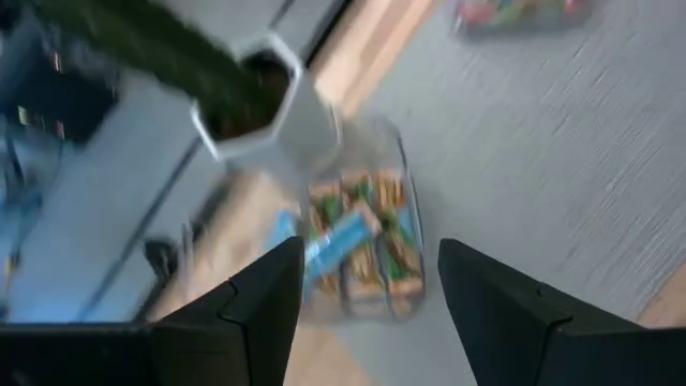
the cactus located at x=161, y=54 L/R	Left
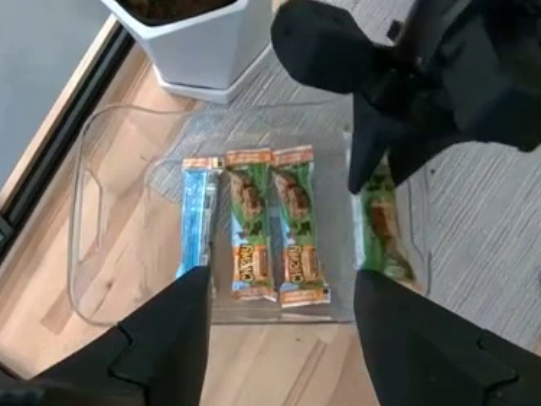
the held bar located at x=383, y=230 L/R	Right
